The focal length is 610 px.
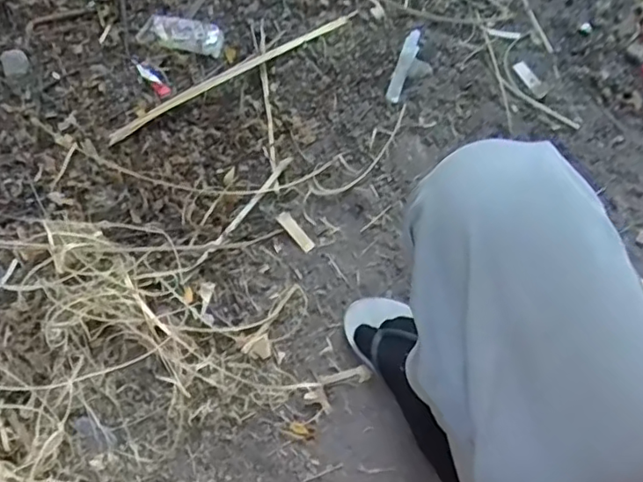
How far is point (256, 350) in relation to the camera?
0.807 meters

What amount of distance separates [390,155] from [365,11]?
0.991 ft

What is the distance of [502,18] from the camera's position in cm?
109.2

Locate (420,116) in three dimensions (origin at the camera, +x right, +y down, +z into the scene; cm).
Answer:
(15.8, -20.0, 98.0)

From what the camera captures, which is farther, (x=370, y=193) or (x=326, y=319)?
(x=370, y=193)

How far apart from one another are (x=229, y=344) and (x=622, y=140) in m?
0.662

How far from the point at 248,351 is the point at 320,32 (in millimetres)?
558

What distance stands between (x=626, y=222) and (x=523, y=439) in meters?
0.620

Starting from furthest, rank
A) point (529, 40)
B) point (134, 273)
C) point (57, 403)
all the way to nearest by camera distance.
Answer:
point (529, 40) > point (134, 273) > point (57, 403)

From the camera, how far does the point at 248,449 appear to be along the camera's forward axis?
749 mm

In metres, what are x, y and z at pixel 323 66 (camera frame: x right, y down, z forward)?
(0.003, -0.288, 1.006)

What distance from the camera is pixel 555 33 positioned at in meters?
1.074

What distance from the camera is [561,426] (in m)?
0.341

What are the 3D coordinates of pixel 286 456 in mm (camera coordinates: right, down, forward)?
(-43, 264, 745)

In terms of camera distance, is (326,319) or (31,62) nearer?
(326,319)

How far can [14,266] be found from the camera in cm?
80.0

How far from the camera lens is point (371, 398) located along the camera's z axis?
0.774 m

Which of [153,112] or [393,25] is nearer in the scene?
[153,112]

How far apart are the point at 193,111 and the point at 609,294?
73.7 centimetres

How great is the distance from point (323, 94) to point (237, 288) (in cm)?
35.2

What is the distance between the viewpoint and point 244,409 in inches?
30.11

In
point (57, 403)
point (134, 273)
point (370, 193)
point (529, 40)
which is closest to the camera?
point (57, 403)

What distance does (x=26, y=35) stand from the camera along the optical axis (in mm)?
950
